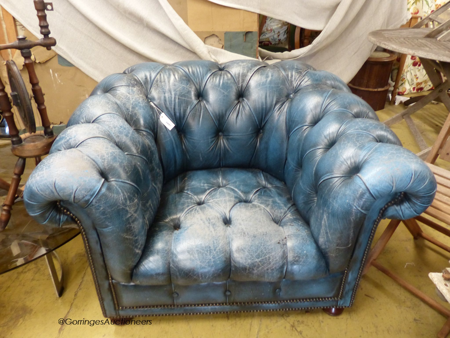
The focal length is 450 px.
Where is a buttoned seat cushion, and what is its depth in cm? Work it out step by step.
Pixel: (228, 231)
Edges: (148, 233), (310, 231)
Span in pixels = √((310 - 148)² + (233 - 231)²) = 162 px
Real span ≈ 46.2 cm
Distance from the camera = focal length · real span / span in pixels = 450 · 46.2 / 162 = 128.3 cm
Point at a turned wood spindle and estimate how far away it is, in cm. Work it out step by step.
Pixel: (36, 89)
Edges: (20, 36), (49, 135)
Span in pixels = √((49 - 20)² + (135 - 36)²) = 103 px
Real span ≈ 32.0 cm
Distance from the camera = focal length · real span / span in pixels = 450 · 32.0 / 103 = 139.8 cm
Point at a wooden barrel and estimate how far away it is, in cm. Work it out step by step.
Pixel: (374, 79)
Edges: (367, 101), (382, 51)
Span in pixels = √((382 - 367)² + (101 - 51)²) = 52 px
Real span ≈ 30.2 cm
Distance from the camera = focal length · real span / span in pixels = 450 · 30.2 / 52 = 261.3 cm
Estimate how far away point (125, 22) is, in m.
1.835
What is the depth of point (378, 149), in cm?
115.9
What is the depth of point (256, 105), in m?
1.509
